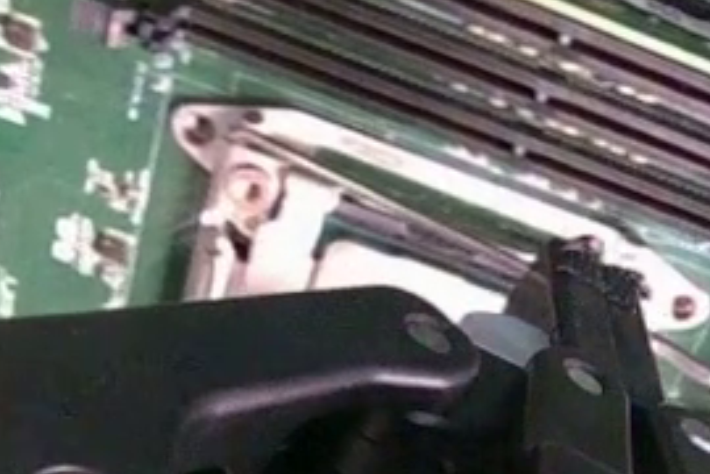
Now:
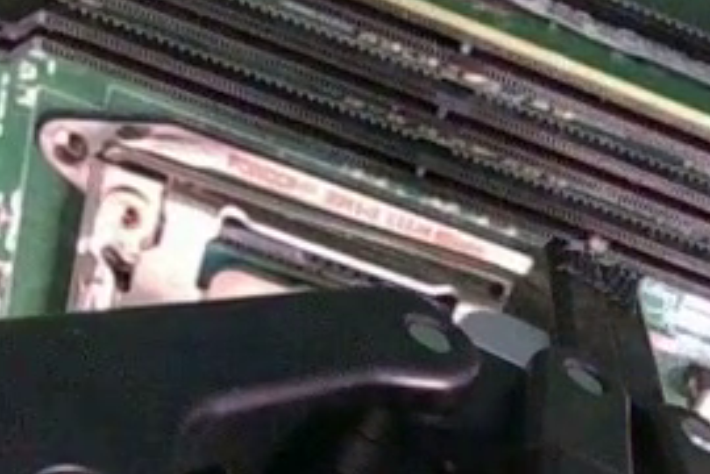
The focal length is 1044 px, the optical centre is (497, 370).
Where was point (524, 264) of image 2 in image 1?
[607, 235]
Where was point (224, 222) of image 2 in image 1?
[340, 197]
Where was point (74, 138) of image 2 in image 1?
[203, 121]
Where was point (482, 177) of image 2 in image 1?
[572, 155]
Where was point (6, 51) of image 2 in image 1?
[157, 42]
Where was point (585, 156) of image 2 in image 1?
[665, 136]
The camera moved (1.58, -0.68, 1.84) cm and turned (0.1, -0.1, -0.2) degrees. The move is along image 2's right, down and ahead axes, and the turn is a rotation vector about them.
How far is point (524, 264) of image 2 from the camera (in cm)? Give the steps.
Match in image 1: (607, 235)
Lens distortion: small
Corrected for the turn = (607, 235) rotated by (-0.1, 0.1, 0.2) degrees = (609, 237)
Parallax in x = 609 - 524 = 85 px
Pixels from centre = 609 - 497 = 112 px
Depth = (focal length × move right - pixels from centre × move ahead) / parallax = (1044 × 1.58 - 112 × 1.84) / 85 = (1649.52 - 206.08) / 85 = 1443.44 / 85 = 17.0 cm
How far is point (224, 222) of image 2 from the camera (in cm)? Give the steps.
Match in image 1: (340, 197)
Lens distortion: small
Corrected for the turn = (340, 197) rotated by (-0.1, 0.1, 0.2) degrees = (343, 198)
Parallax in x = 343 - 224 = 119 px
Pixels from centre = 343 - 497 = -154 px
Depth = (focal length × move right - pixels from centre × move ahead) / parallax = (1044 × 1.58 - (-154) × 1.84) / 119 = (1649.52 - (-283.36)) / 119 = 1932.88 / 119 = 16.2 cm
